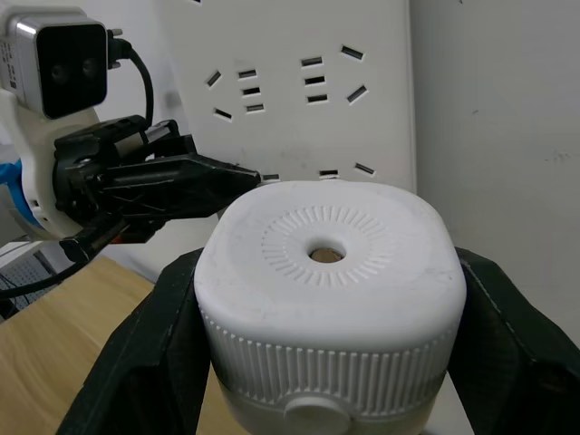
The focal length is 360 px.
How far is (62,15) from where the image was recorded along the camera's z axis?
0.149m

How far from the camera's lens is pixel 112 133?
16.3 centimetres

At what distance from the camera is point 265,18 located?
12.1 cm

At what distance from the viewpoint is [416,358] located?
6.2 cm

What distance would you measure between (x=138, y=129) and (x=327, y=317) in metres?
0.156

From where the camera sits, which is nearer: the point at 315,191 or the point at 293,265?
the point at 293,265

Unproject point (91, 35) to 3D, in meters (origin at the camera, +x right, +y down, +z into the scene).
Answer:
(-0.091, -0.083, 0.160)

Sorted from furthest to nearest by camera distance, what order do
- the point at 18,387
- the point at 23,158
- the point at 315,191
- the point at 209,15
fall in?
the point at 18,387 > the point at 23,158 > the point at 209,15 > the point at 315,191

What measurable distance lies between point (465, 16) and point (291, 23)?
0.064 m

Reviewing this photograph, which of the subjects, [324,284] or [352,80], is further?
[352,80]

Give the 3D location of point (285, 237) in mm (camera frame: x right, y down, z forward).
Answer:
(-1, 5, 83)

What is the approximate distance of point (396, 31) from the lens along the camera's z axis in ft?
0.374

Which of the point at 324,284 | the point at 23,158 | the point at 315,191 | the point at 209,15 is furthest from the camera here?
the point at 23,158

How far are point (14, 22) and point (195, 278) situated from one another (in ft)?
0.457

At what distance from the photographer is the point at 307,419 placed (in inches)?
2.68

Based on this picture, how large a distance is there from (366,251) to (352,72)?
0.246 feet

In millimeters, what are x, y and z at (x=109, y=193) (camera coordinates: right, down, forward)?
(-81, -10, 158)

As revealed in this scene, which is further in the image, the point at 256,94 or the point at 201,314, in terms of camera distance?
the point at 256,94

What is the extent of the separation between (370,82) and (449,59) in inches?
1.55

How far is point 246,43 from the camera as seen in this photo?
0.128 m

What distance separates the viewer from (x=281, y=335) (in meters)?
0.061

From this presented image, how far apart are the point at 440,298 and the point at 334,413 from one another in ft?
0.095

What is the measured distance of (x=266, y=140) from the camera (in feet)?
0.480
